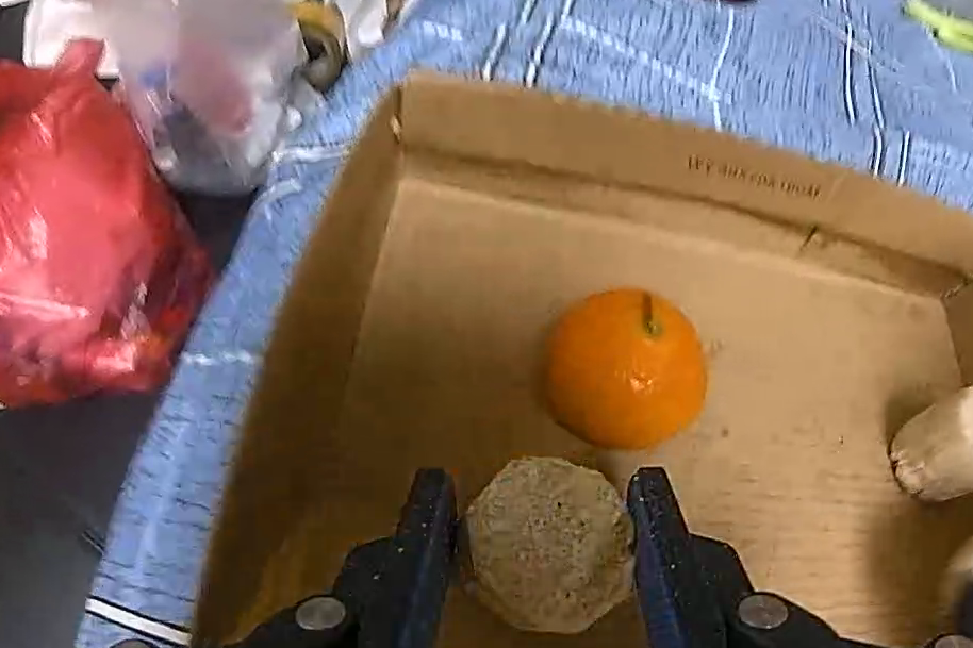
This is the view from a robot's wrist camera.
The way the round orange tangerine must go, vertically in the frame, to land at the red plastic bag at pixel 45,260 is up.
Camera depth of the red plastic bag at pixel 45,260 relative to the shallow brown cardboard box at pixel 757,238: farther.
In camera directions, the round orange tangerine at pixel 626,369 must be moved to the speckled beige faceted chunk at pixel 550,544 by 16mm to the left, 28mm down and 27mm back.
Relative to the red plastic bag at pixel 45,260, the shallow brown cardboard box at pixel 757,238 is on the right in the image.
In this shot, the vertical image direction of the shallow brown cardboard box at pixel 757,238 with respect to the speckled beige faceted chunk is up.
